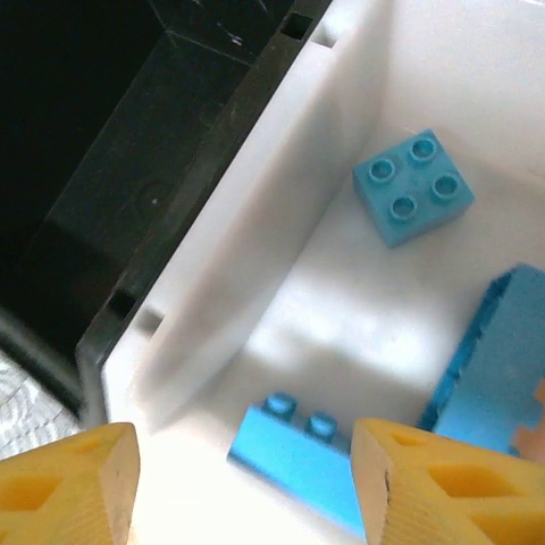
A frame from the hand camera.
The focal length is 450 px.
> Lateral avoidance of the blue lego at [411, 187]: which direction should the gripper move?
left
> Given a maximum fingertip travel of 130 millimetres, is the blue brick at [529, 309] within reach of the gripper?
yep
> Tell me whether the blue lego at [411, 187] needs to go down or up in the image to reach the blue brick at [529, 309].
down
